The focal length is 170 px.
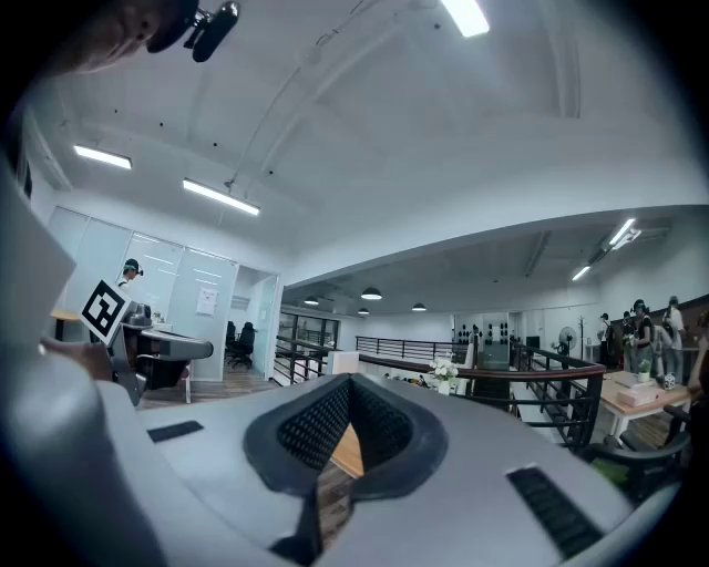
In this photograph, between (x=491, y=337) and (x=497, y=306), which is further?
(x=491, y=337)

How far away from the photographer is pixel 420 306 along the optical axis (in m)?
5.865

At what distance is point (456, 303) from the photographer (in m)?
5.158

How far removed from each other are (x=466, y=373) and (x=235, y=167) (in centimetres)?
399.8

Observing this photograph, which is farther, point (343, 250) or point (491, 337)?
point (491, 337)

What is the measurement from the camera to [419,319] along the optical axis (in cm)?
629.8

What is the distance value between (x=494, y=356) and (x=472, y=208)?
6032 mm

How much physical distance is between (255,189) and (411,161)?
2.736 meters

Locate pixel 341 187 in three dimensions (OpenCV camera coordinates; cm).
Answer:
(-21.7, -184.3, 269.3)

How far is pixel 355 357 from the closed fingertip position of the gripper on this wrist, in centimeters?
133.5

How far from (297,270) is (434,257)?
3456 millimetres

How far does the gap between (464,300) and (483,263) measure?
152.7 cm

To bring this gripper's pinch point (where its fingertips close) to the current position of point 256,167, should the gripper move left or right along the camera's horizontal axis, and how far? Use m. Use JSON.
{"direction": "left", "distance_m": 1.614}

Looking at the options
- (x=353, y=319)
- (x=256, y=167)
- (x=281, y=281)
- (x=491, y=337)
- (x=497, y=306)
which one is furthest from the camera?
(x=353, y=319)

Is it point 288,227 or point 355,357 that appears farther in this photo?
point 288,227

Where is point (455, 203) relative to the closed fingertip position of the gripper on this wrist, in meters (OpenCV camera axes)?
(1.009, -0.922, 1.283)

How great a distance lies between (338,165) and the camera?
2272 millimetres

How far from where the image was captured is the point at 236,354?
12.611 ft

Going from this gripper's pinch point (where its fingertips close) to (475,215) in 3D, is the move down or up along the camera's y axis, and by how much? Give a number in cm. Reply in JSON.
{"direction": "up", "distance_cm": 73.7}

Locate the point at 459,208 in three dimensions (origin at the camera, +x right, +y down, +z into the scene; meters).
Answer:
(1.010, -0.794, 1.359)

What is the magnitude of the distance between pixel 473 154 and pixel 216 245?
4.130 metres

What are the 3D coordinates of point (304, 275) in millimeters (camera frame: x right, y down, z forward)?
(-952, -307, 3113)

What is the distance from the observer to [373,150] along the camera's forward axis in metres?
1.983

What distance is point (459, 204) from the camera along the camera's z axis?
53.76 inches

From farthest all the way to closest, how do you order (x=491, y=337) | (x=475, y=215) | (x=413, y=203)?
(x=491, y=337), (x=413, y=203), (x=475, y=215)

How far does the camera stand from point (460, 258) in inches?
157.25

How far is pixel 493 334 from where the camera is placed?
496.4cm
